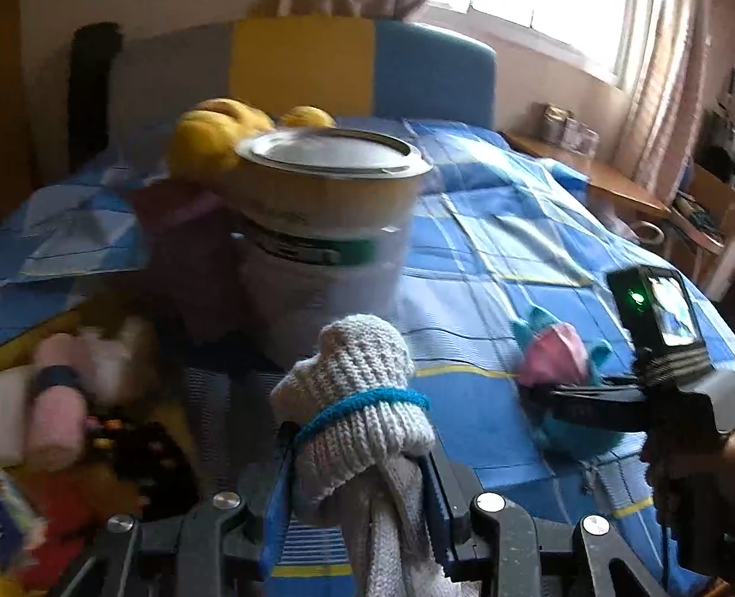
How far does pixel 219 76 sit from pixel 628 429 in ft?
3.445

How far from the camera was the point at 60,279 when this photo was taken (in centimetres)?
34.4

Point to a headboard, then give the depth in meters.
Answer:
[301,67], 0.800 meters

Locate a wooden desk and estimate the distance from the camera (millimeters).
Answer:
[596, 173], 1034 millimeters

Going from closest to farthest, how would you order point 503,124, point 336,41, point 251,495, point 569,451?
1. point 251,495
2. point 569,451
3. point 336,41
4. point 503,124

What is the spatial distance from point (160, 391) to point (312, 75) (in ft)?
2.881

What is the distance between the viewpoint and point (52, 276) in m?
0.346

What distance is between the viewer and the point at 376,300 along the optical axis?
0.844 ft

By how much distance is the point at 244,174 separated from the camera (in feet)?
0.687

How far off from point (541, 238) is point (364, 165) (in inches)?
16.63

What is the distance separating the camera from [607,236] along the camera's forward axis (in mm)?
613

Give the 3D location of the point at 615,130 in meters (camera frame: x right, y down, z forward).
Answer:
(1.154, -0.821, 1.267)

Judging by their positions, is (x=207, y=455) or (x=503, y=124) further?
(x=503, y=124)

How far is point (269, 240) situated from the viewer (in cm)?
22.0

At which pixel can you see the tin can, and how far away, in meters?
(325, 220), 0.203 meters

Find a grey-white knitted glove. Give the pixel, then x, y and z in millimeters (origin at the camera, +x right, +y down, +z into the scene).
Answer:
[354, 397], at (-3, 27, 95)

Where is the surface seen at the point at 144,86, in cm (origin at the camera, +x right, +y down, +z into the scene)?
(-59.9, -60.5, 72.9)

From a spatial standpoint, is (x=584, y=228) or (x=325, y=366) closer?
(x=325, y=366)

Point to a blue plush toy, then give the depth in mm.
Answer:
(560, 356), 270 mm

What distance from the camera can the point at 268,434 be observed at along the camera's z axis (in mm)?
233

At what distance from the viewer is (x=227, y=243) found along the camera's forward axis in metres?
0.254

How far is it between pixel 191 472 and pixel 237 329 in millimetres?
152
